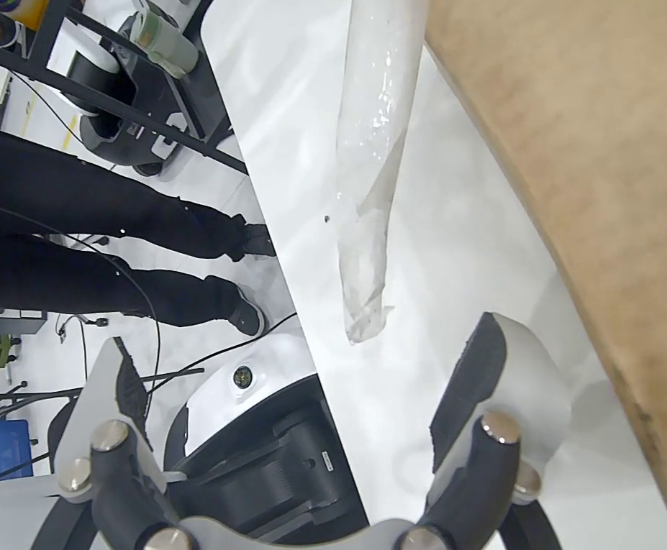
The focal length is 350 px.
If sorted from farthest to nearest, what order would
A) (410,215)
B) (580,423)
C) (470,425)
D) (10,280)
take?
1. (10,280)
2. (410,215)
3. (580,423)
4. (470,425)

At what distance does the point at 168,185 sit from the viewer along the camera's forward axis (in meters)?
1.512

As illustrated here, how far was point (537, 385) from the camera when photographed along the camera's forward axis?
80 mm

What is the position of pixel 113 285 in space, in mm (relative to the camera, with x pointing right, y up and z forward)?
(-502, -31, 740)

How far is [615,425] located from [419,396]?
0.377 ft

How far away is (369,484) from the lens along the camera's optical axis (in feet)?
0.835

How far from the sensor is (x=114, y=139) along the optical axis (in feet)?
3.998

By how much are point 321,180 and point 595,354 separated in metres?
0.242

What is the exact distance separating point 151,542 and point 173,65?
3.163 feet

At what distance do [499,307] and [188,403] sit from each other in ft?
2.518

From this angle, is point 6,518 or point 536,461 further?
point 6,518

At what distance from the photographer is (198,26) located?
2.791 feet

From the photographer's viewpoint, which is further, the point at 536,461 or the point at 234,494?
the point at 234,494

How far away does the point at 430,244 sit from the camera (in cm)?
26.7

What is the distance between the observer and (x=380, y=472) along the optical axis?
0.252 metres

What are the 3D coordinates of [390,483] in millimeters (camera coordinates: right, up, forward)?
(40, -158, 248)

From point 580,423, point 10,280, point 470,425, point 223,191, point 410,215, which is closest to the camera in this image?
point 470,425

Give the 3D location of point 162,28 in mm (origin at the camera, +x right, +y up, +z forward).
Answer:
(-377, 536, 747)

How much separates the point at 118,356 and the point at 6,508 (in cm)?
36.1

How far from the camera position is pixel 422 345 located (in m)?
0.256

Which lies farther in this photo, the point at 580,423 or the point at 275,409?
the point at 275,409

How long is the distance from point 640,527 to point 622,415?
61mm

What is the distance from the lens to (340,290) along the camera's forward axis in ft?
0.964
